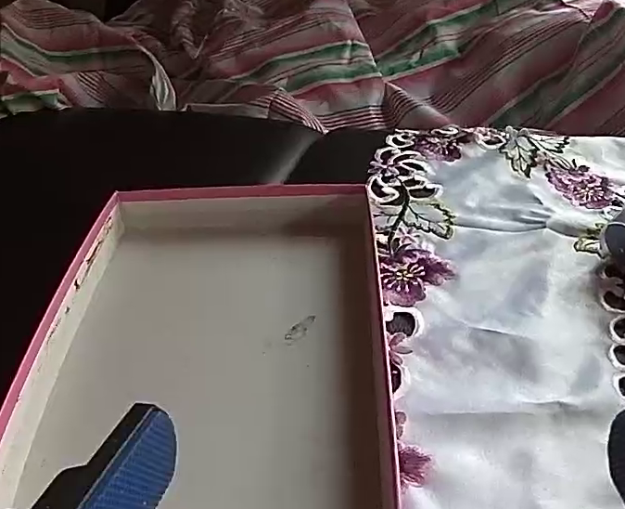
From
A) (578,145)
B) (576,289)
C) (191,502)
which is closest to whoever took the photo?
(191,502)

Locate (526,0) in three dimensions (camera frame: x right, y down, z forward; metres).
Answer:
(0.287, -0.353, 0.692)

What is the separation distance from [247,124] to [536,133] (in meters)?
0.291

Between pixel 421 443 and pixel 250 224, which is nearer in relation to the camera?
pixel 421 443

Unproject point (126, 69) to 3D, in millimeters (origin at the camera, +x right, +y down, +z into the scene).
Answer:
(-247, -236, 686)

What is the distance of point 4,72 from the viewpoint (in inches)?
26.10

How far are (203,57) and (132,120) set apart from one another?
0.207 m

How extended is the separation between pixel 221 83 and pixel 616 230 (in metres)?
0.536

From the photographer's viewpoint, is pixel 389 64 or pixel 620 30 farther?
pixel 389 64

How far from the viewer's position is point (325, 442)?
0.869ft

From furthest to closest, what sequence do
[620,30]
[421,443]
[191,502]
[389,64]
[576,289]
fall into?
[389,64] → [620,30] → [576,289] → [421,443] → [191,502]

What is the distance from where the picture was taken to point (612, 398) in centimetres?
27.6

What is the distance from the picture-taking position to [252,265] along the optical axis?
1.233 feet

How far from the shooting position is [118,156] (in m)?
0.537

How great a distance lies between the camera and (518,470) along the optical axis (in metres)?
0.248

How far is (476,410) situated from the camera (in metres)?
0.278

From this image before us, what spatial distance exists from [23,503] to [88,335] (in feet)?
0.387

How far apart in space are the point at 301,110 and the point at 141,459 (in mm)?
576

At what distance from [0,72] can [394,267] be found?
0.622 meters

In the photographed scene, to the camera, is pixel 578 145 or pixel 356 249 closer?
pixel 356 249

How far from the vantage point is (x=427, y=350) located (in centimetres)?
31.4

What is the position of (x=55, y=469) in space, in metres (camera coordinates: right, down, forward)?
(-0.133, 0.107, 0.254)

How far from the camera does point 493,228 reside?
0.408 metres
